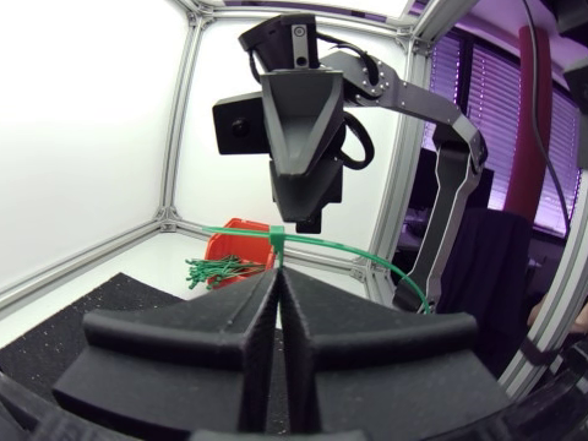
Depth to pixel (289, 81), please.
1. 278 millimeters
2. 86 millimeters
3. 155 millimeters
3
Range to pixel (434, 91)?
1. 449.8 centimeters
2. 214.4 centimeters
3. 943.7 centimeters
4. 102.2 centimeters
2
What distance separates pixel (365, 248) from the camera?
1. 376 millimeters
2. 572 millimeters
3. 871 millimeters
3
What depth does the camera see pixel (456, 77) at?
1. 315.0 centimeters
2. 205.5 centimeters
2
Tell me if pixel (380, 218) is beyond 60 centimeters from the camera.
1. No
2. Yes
2
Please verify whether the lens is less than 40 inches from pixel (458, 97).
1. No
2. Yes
1
